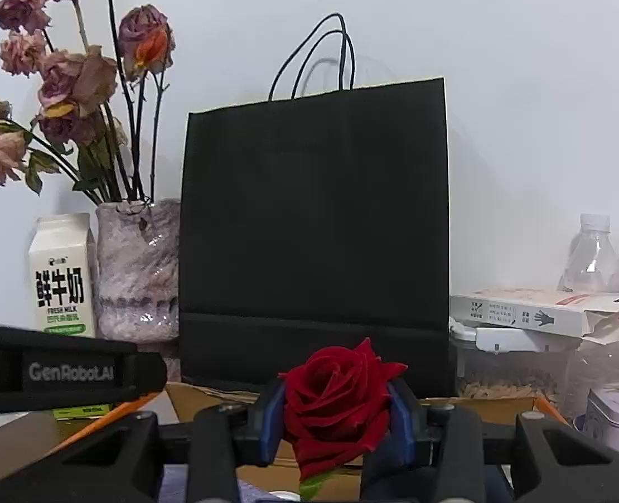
**Can you tell if the flat white box at [537, 312] is more than 60 cm away from the camera?**
No.

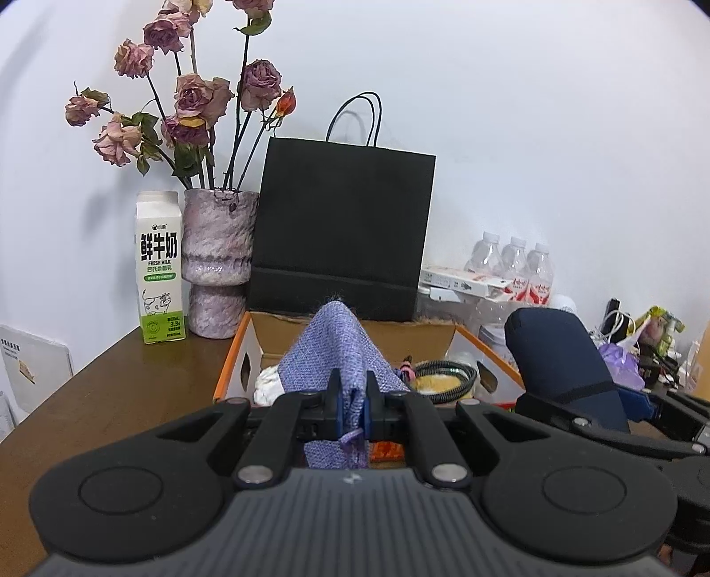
**Can you tell if the purple woven cloth at [337, 346] is more than 7 cm away from the camera?**
Yes.

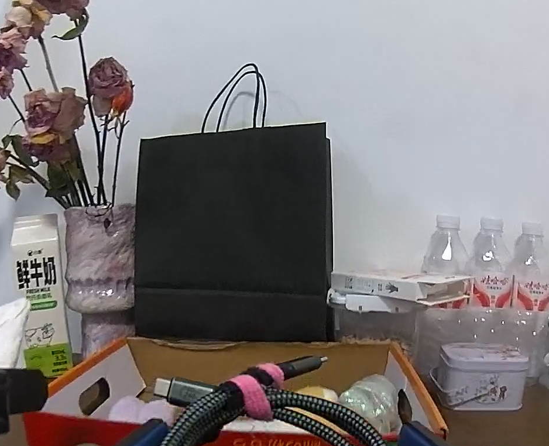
**Can you tell if the small tin at [483, 381] is more than 99 cm away from the camera?**
No.

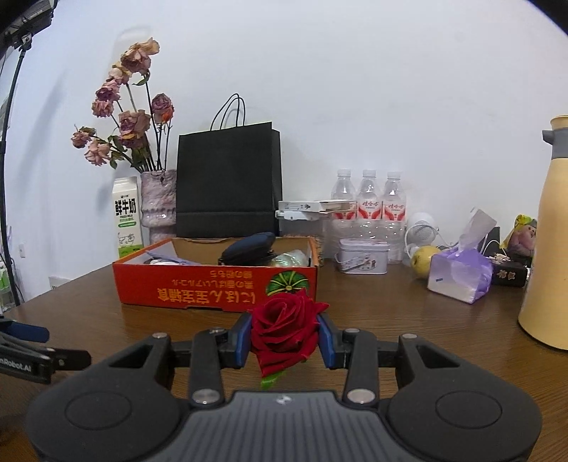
**Can you tell if the orange box at [217, 288] is more than 70 cm away from the camera?**
No.

